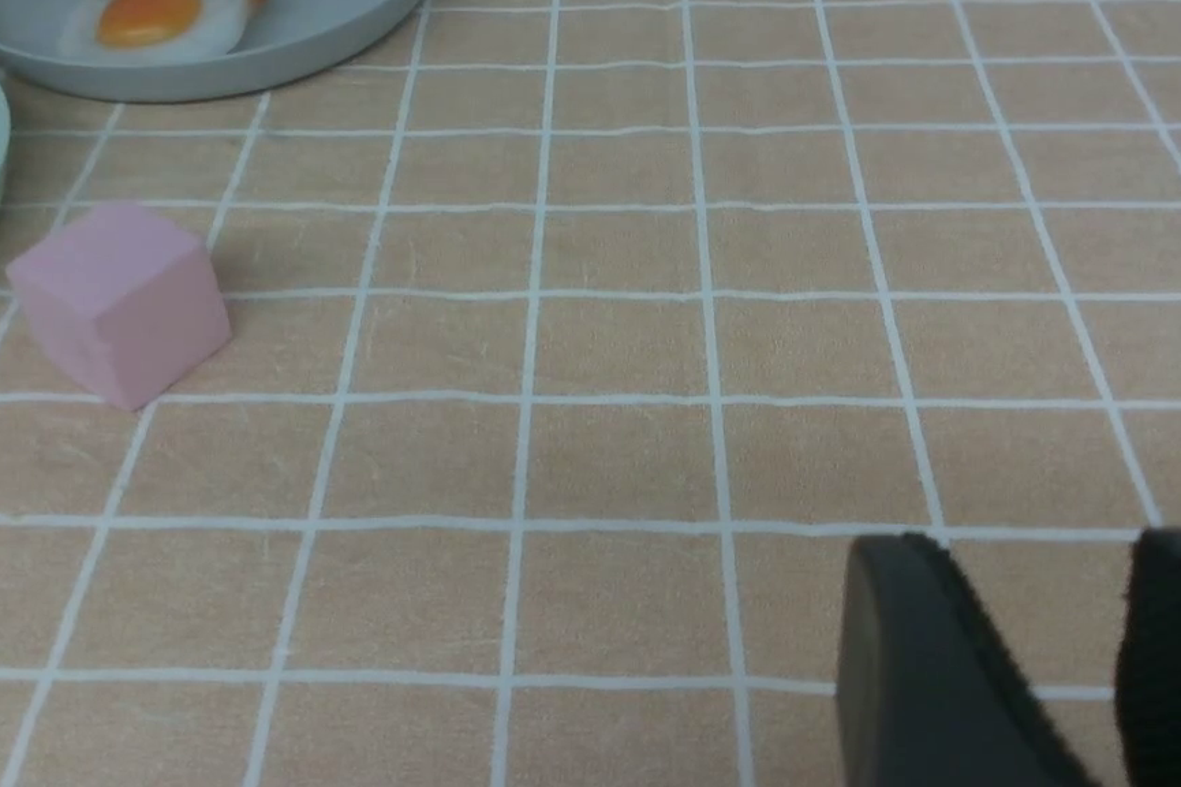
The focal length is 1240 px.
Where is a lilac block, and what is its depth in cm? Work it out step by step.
Pixel: (114, 283)
Endpoints: (71, 224), (180, 378)
Size in pixels = √((180 - 71)² + (378 - 224)²) = 189 px
Actual size ≈ 4.7 cm
Distance from the camera = focal length · actual size / size in pixels = 1240 · 4.7 / 189 = 30.8 cm
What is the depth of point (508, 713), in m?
0.251
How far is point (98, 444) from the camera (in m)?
0.309
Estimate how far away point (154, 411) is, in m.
0.316
